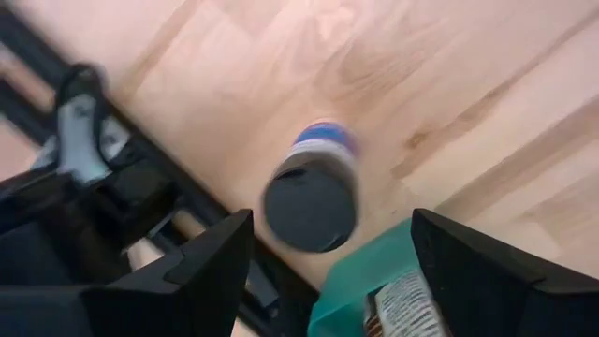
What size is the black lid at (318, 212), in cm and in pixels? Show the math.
Physical size: about 4.4 cm
Edges: (267, 187), (352, 229)
Size in the image = sqrt((352 - 267)^2 + (229 - 187)^2) = 95 px
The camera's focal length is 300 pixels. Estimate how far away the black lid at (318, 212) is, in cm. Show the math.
Depth = focal length * physical size / size in the image = 300 * 4.4 / 95 = 13.9 cm
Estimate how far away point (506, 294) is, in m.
0.061
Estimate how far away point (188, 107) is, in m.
0.250
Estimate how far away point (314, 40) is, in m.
0.218
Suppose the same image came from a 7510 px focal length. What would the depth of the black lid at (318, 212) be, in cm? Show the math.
Depth = focal length * physical size / size in the image = 7510 * 4.4 / 95 = 347.8 cm
